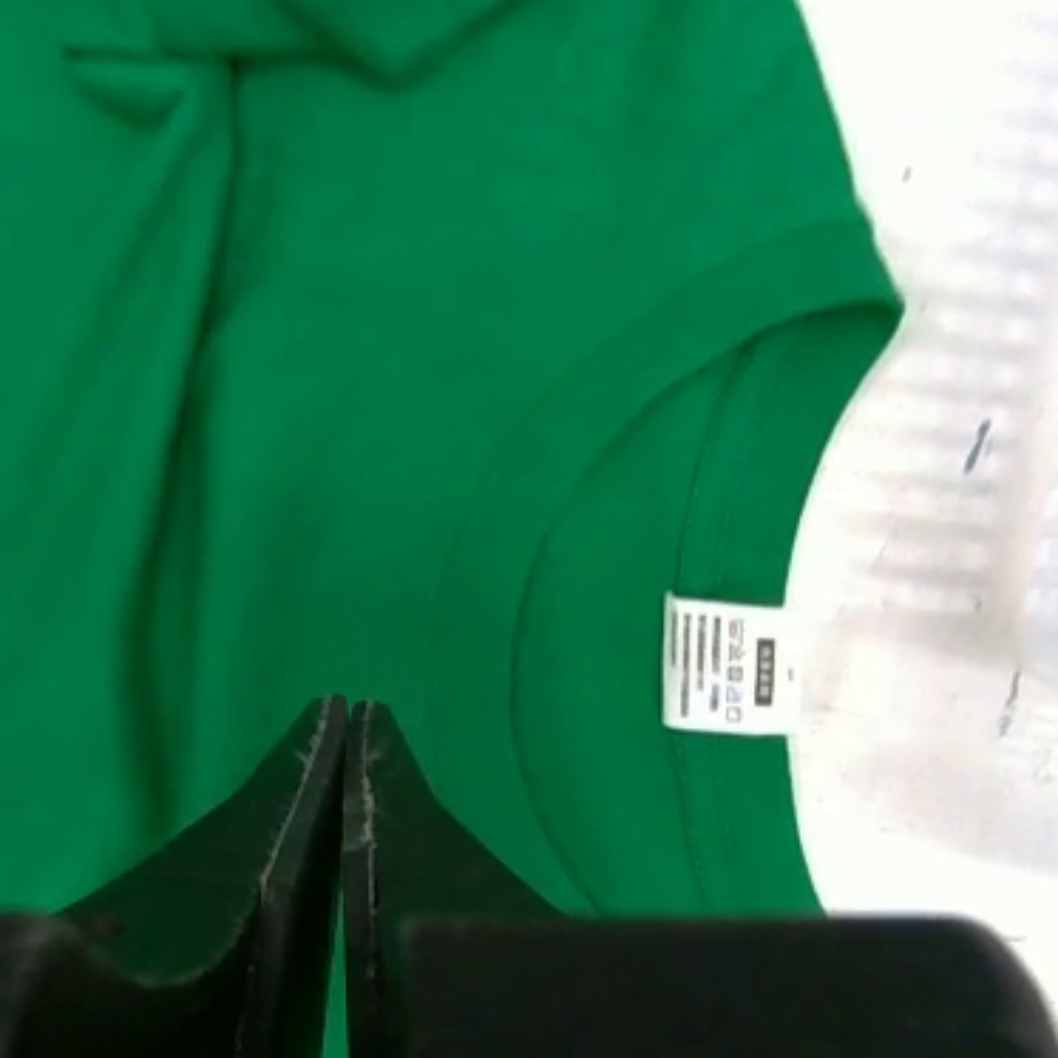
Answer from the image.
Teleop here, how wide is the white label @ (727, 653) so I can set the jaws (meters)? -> 0.03 meters
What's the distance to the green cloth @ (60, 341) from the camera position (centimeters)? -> 26 centimeters
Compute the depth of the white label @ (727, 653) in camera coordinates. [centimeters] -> 26 centimeters
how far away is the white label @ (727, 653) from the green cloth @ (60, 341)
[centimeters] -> 17 centimeters
